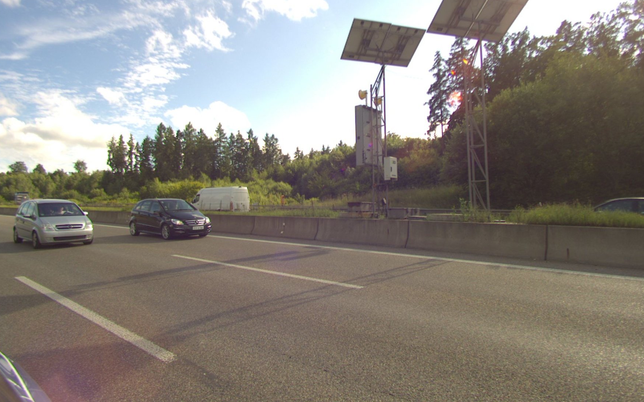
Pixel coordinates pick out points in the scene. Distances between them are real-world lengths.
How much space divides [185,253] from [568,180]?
3056 centimetres

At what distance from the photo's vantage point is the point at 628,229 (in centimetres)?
800

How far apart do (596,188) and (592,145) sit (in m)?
3.33

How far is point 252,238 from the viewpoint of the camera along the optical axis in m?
14.3

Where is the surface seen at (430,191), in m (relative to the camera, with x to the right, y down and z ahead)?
(11.70, -1.00, 40.37)

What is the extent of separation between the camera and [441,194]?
115ft

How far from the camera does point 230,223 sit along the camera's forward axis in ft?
53.8

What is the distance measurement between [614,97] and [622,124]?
1.76 meters

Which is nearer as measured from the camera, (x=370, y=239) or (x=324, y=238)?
(x=370, y=239)

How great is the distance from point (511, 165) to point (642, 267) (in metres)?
23.2

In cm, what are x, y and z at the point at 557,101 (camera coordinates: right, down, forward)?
(1641, -680, 2618)

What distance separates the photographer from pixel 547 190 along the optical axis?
3006 cm

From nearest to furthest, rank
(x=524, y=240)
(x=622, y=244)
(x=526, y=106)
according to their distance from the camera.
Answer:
(x=622, y=244) → (x=524, y=240) → (x=526, y=106)

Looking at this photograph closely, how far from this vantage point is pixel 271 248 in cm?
1126

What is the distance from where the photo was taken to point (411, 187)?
45008mm

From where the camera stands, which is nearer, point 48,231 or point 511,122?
point 48,231

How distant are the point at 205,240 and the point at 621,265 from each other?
1218 centimetres

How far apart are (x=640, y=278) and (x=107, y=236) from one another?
58.7 feet

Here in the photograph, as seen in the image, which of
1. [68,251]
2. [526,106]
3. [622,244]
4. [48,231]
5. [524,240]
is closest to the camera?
[622,244]

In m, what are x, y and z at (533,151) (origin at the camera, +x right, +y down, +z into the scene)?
(15.64, -3.59, 27.78)

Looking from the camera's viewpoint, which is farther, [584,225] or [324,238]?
[324,238]

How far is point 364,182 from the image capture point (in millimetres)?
51736

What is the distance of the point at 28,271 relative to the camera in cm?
770
